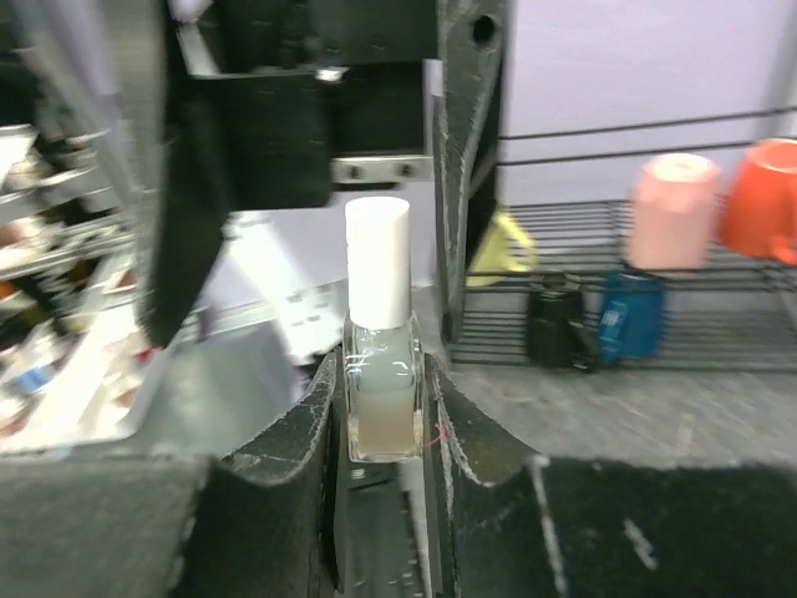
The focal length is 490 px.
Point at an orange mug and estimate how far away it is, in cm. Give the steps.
Location: (756, 224)
Endpoints: (757, 143), (757, 258)
Span in the image = 258 - 143 = 115 px
Real span ≈ 12.0 cm
Distance = focal length · real span / span in the image = 490 · 12.0 / 115 = 51.1 cm
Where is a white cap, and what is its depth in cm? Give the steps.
Location: (377, 221)
Endpoints: (376, 197), (382, 328)
Span in the image = √((382 - 376)² + (328 - 197)²) = 131 px
Real span ≈ 3.3 cm
Distance = focal length · real span / span in the image = 490 · 3.3 / 131 = 12.3 cm
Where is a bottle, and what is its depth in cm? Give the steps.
Location: (382, 355)
Endpoints: (382, 197), (382, 461)
Span in the image = 461 - 197 = 264 px
Real span ≈ 6.7 cm
Distance = focal length · real span / span in the image = 490 · 6.7 / 264 = 12.4 cm
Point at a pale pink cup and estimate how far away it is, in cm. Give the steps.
Location: (676, 187)
Endpoints: (667, 269), (681, 154)
Span in the image = √((681 - 667)² + (269 - 154)²) = 116 px
Real span ≈ 11.9 cm
Distance = focal length · real span / span in the image = 490 · 11.9 / 116 = 50.3 cm
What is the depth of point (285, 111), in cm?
16.8
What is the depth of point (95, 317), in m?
0.896
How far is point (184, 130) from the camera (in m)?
0.143
